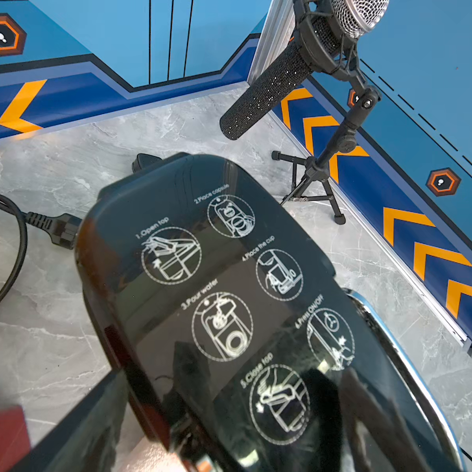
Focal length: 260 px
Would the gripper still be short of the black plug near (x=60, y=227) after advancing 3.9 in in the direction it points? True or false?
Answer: true
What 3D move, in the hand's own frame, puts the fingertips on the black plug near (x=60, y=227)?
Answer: The gripper should go 7.9 in left, 1.8 in down and 8.4 in forward.
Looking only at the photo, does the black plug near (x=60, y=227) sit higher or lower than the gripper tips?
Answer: The black plug near (x=60, y=227) is higher in the photo.
